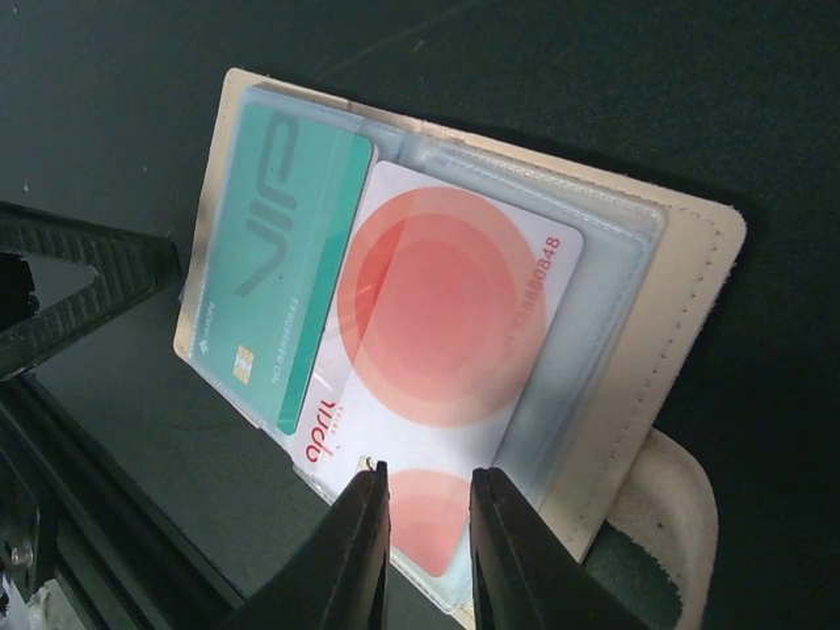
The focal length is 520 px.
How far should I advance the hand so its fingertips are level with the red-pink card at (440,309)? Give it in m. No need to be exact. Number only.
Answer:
0.03
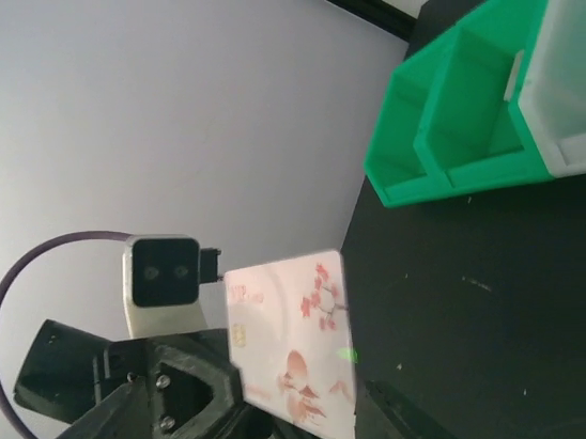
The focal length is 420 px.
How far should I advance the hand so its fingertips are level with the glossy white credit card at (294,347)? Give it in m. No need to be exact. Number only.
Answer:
0.04
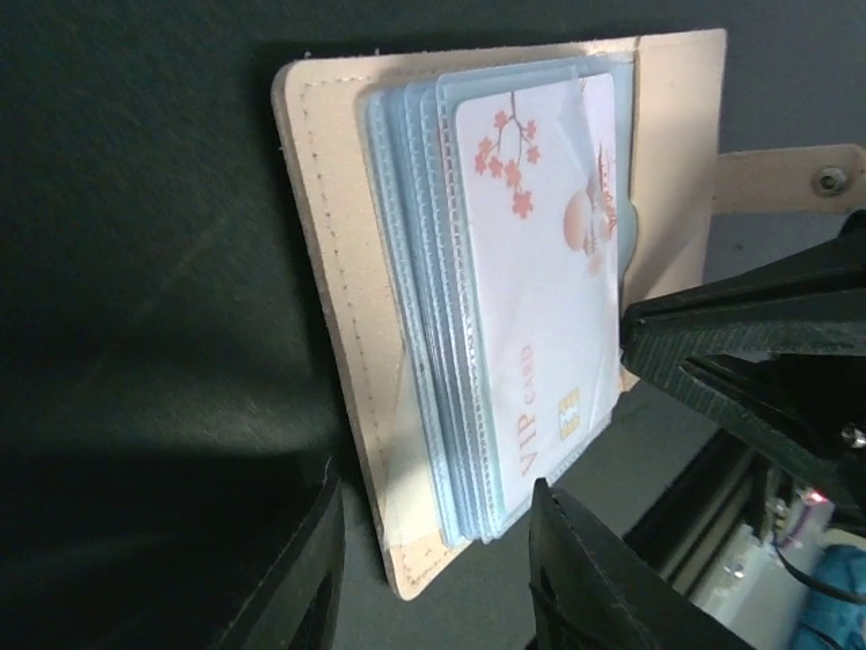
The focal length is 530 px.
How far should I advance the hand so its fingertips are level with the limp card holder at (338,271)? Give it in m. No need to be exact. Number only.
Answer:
0.01
